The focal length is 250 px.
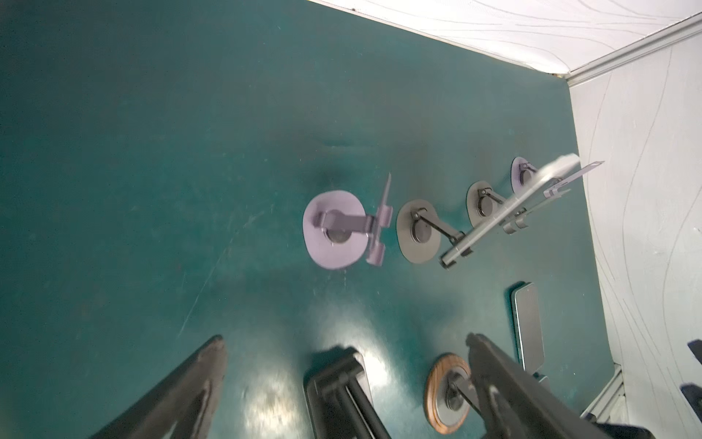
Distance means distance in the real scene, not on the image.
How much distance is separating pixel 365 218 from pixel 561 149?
0.62 m

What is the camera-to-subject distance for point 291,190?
0.871 ft

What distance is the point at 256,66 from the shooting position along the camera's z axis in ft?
0.84

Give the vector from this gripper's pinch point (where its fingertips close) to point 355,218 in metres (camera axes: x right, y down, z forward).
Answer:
(0.009, -0.044, 0.146)

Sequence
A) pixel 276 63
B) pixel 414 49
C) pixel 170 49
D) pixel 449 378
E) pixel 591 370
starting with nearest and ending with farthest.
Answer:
1. pixel 170 49
2. pixel 276 63
3. pixel 449 378
4. pixel 414 49
5. pixel 591 370

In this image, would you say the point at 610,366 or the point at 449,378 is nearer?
the point at 449,378

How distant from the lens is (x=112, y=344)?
190 mm

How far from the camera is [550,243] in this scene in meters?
0.53

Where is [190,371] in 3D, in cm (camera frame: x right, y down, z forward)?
(-4.8, 4.5, 7.5)

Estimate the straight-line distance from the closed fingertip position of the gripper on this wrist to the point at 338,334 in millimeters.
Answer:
203

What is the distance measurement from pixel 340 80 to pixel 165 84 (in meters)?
0.18

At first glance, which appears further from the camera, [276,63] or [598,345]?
[598,345]

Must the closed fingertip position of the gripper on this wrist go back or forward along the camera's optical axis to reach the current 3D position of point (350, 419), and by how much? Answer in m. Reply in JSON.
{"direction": "forward", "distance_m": 0.131}

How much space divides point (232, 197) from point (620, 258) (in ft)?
3.02

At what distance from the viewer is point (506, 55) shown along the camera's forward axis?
1.582 feet

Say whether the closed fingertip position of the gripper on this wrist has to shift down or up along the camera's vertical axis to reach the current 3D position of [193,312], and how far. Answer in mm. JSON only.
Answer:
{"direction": "down", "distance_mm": 32}

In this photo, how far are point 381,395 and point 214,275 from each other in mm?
238

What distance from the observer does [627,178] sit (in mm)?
613

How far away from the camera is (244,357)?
9.17 inches

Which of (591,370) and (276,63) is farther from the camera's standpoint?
(591,370)

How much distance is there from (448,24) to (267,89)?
296mm

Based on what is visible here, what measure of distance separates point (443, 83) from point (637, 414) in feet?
3.12

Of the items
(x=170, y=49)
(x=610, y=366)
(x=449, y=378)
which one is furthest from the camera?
(x=610, y=366)

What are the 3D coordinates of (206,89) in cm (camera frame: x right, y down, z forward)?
(-13.3, -10.8, 23.3)

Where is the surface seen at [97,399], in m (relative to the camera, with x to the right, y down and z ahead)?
(-0.187, 0.132, 0.184)

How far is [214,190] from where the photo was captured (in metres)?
0.23

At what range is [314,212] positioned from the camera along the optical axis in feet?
0.90
